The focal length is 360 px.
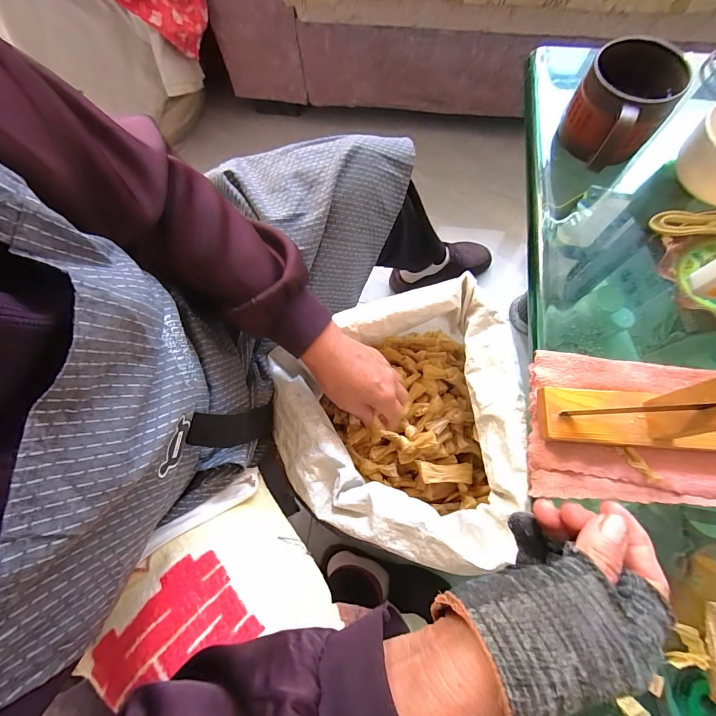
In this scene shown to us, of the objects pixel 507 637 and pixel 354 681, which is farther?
pixel 354 681

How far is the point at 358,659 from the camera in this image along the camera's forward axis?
0.204 meters

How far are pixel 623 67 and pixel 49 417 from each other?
575 mm

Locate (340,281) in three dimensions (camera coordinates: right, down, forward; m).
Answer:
(-0.023, -0.101, 0.479)

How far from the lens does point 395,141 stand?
18.16 inches

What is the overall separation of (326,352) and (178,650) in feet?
0.854

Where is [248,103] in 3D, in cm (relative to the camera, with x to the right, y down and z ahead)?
(-31.8, -74.0, 105.4)

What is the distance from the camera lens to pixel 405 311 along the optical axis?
0.429 m

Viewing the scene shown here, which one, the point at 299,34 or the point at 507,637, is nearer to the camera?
the point at 507,637

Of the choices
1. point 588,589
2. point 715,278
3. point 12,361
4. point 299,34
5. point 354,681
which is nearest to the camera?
point 12,361

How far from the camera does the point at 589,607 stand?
0.167m

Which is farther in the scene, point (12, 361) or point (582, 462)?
point (582, 462)

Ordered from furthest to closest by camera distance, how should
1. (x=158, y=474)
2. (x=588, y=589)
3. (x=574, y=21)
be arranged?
(x=574, y=21) → (x=158, y=474) → (x=588, y=589)

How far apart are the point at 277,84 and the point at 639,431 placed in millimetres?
1135

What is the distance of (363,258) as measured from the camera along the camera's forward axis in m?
0.493

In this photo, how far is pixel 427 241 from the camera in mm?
650

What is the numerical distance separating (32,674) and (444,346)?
49.1 cm

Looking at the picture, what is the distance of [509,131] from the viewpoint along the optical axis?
980 millimetres

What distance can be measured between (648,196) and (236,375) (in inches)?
21.24

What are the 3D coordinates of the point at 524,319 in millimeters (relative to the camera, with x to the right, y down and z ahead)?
(379, -87, 828)

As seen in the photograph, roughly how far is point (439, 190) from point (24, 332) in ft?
3.287

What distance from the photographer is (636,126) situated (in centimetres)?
36.5

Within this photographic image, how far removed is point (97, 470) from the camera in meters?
0.175
